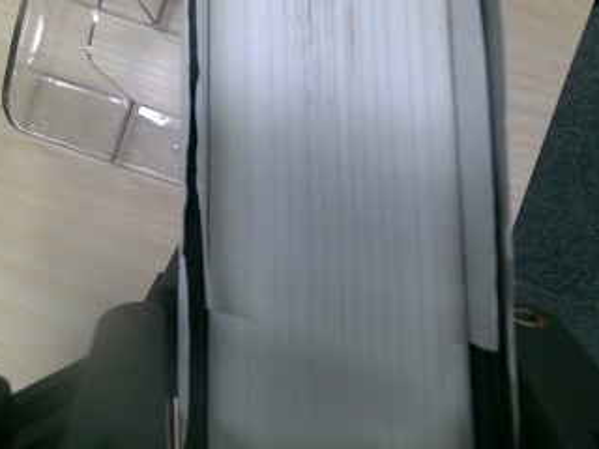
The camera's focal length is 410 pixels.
Operator: Let me know the depth of the point at (581,360). I need it in centimeters.
Robot: 6.6
Operator: At what distance from the camera does the point at (571,247) appear (centimeters)?
Robot: 102.2
Operator: Measure the point at (266,412) to the point at (450,354), straight line. I need it in centimeters.
Robot: 3.1
